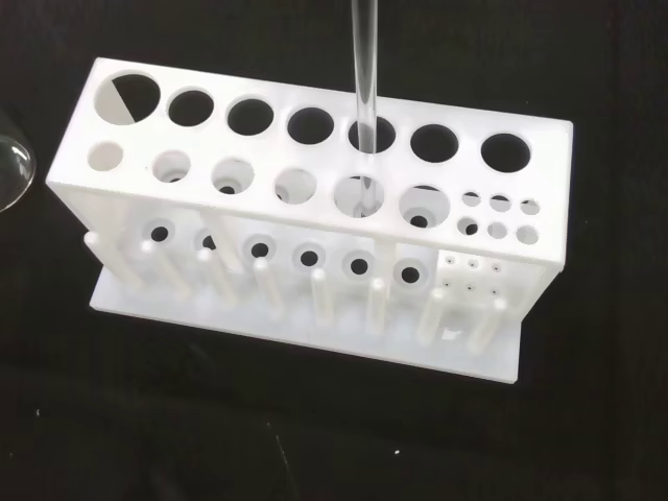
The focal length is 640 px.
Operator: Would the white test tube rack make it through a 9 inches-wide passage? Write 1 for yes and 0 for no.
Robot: 1
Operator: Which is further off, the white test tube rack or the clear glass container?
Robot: The clear glass container sits farther back.
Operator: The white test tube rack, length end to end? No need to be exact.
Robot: Estimated 9 inches.
